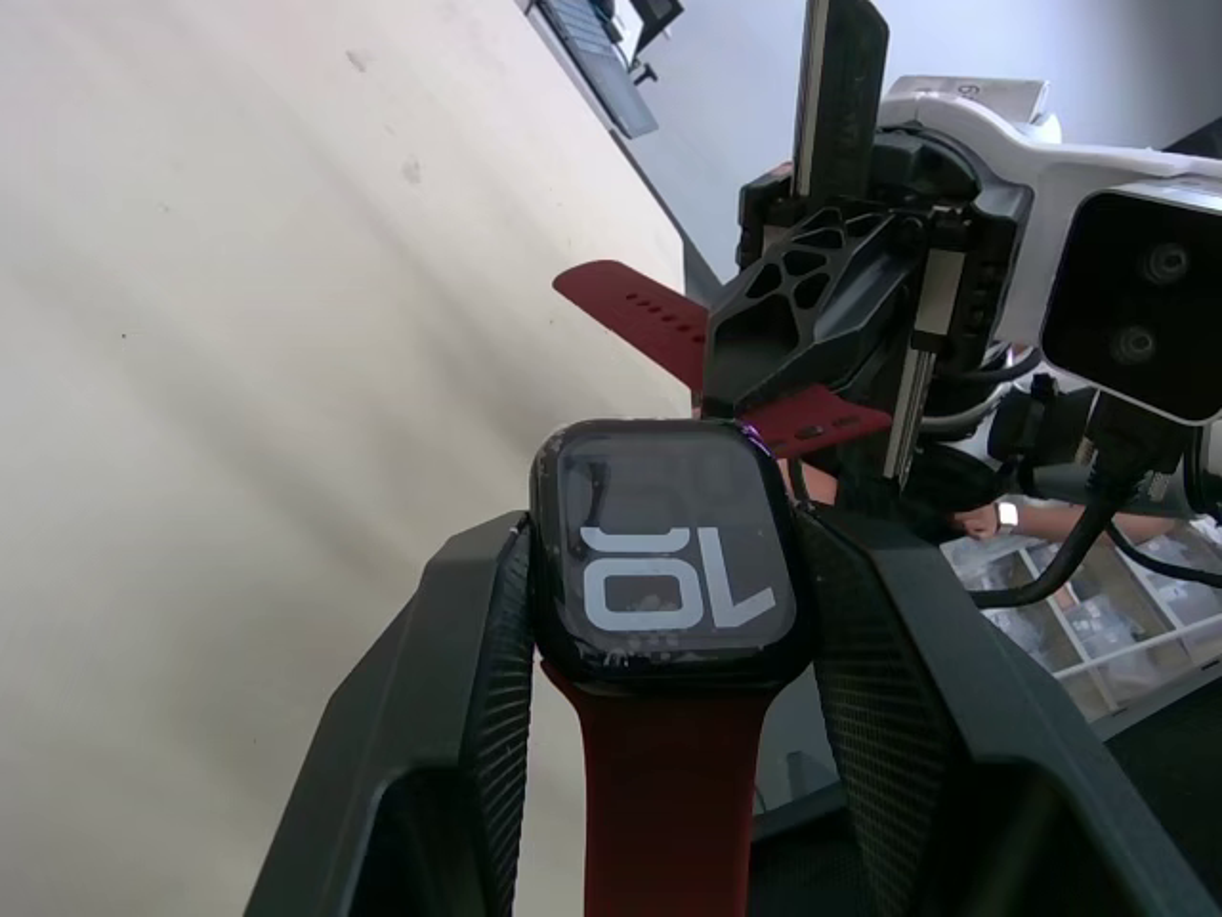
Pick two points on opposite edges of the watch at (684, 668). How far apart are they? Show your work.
True span ≈ 2.9 cm
Opposite edges: (545, 668), (800, 668)
Apparent span = 800 - 545 = 255 px
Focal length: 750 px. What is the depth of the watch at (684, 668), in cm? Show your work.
Distance = focal length * true span / apparent span = 750 * 2.9 / 255 = 8.5 cm
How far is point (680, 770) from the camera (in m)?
0.09
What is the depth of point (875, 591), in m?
0.07
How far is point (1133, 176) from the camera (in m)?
0.15
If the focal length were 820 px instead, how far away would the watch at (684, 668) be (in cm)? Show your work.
Distance = focal length * true span / apparent span = 820 * 2.9 / 255 = 9.3 cm
